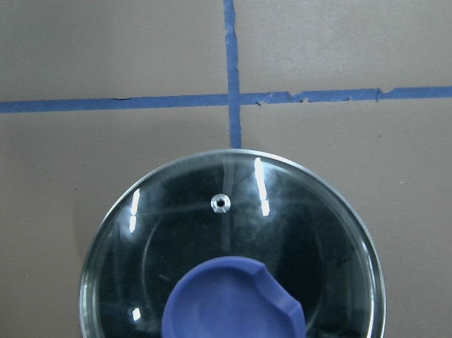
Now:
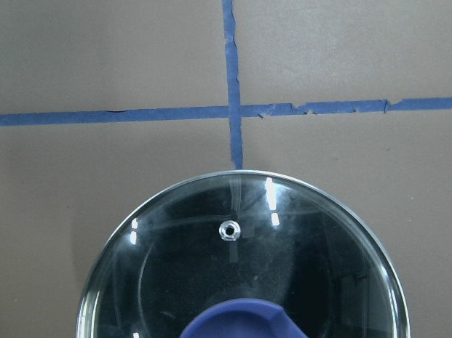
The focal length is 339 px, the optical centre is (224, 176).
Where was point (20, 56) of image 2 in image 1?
[29, 45]
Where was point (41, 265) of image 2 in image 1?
[51, 243]
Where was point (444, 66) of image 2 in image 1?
[435, 57]
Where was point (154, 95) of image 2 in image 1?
[158, 83]
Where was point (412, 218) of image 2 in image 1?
[401, 201]
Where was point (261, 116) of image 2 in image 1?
[259, 104]
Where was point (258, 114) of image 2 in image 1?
[256, 102]
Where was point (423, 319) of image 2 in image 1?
[410, 296]
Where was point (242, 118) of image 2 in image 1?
[241, 105]
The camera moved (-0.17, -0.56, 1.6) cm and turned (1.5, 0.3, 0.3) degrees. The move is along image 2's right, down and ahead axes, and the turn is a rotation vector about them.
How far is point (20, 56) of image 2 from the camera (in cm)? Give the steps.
In image 1: (29, 45)
Lens distortion: small
Corrected for the turn = (29, 45) rotated by (-1.5, -0.3, -0.3) degrees = (28, 56)
Shift in x = 28 − 20 = 8 px, too small to triangulate
Depth by eye ≈ 28.1 cm
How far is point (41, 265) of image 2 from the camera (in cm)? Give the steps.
In image 1: (51, 243)
Lens distortion: small
Corrected for the turn = (51, 243) rotated by (-1.5, -0.3, -0.3) degrees = (48, 253)
Shift in y = 253 − 265 = -12 px
Pixels from centre = 253 − 176 = 77 px
Depth = (focal length × move down − pixels from centre × move ahead) ÷ shift = (339 × (-0.56) − 77 × 1.6) ÷ (-12) = (-189.84 − 123.2) ÷ (-12) = -313.04 ÷ (-12) = 26.1 cm
